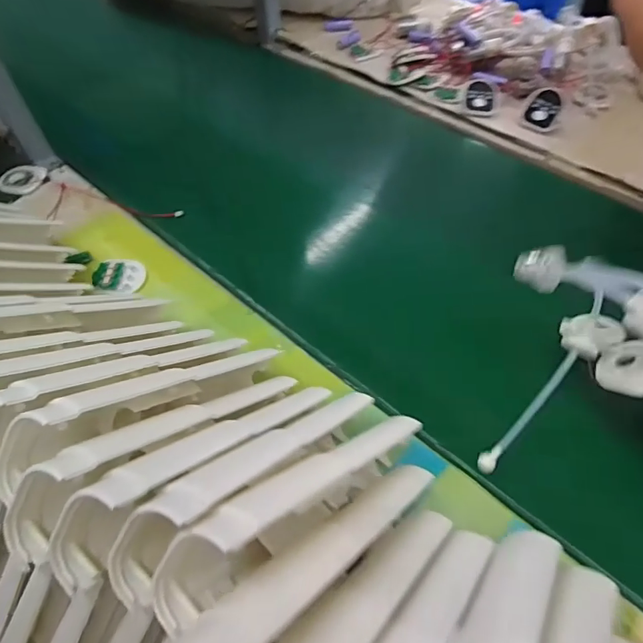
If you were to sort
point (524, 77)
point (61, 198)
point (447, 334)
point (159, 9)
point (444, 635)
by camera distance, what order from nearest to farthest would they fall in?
1. point (444, 635)
2. point (447, 334)
3. point (61, 198)
4. point (524, 77)
5. point (159, 9)

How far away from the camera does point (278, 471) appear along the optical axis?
0.904 ft

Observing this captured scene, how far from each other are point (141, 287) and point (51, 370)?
0.218m

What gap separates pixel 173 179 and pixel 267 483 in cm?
59.4

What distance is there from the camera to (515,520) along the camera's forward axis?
1.217ft

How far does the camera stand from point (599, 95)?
27.26 inches

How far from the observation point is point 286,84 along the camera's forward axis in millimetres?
916

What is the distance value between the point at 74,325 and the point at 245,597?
249 mm

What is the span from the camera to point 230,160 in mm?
823

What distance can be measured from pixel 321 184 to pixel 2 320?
69.7 cm

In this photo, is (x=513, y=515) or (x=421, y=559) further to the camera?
(x=513, y=515)

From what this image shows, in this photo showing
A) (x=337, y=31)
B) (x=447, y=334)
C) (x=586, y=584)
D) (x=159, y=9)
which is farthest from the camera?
(x=159, y=9)

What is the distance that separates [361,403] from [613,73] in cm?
67.1

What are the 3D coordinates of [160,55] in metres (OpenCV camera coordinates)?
(-0.269, -0.445, 0.809)

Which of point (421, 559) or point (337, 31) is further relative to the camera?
point (337, 31)

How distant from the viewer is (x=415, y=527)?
12.36 inches

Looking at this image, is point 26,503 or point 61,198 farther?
point 61,198

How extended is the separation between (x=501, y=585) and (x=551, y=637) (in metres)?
0.037

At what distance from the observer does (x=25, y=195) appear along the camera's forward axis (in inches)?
23.48

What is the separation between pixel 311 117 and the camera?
92.8 centimetres

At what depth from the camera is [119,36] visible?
83.0 cm

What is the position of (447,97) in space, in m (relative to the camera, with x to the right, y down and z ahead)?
(0.182, -0.323, 0.700)

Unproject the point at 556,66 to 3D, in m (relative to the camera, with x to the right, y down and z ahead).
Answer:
(0.331, -0.359, 0.682)
